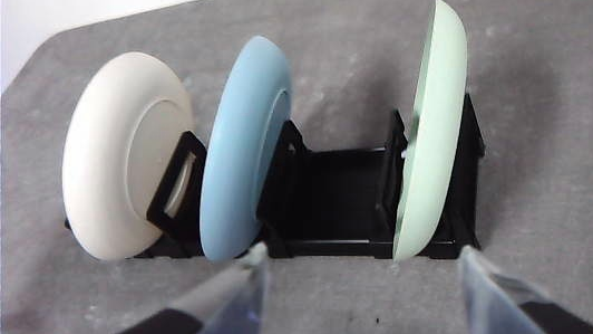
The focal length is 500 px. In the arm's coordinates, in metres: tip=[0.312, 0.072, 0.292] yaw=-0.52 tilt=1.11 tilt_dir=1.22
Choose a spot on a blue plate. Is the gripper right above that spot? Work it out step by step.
Blue plate: pixel (253, 110)
Going straight down, the gripper lands: below the picture
Offset right in the picture ~ -0.116 m
Offset up in the picture ~ 0.199 m
Picture right, in the arm's axes = (cos(yaw), sin(yaw)) = (cos(-0.52), sin(-0.52)) = (0.868, -0.497)
Picture up, in the arm's axes = (-sin(yaw), cos(yaw)) = (0.497, 0.868)
Move = offset right * picture right + offset up * picture up = -0.116 * (0.868, -0.497) + 0.199 * (0.497, 0.868) = (-0.002, 0.230) m
Target = tip + move = (0.312, 0.072) + (-0.002, 0.230) = (0.310, 0.302) m
Distance to move = sqrt((-0.002)**2 + 0.230**2) = 0.230 m
Lined up (within 0.02 m)? 0.230 >= 0.02, so no
